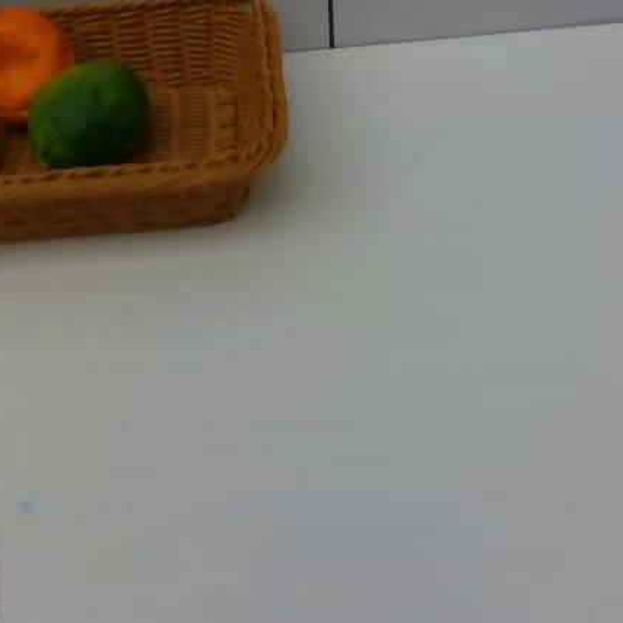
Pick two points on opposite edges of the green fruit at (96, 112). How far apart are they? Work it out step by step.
True span ≈ 7.2 cm
Edges: (30, 121), (147, 106)
Span in the image = √((147 - 30)² + (121 - 106)²) = 118 px
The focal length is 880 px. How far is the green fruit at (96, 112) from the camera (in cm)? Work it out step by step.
Distance = focal length · true span / span in the image = 880 · 7.2 / 118 = 53.7 cm
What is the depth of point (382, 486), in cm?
41.7
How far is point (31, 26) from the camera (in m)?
0.567
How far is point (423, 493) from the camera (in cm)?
41.4
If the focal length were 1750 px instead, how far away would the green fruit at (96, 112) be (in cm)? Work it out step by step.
Distance = focal length · true span / span in the image = 1750 · 7.2 / 118 = 106.8 cm
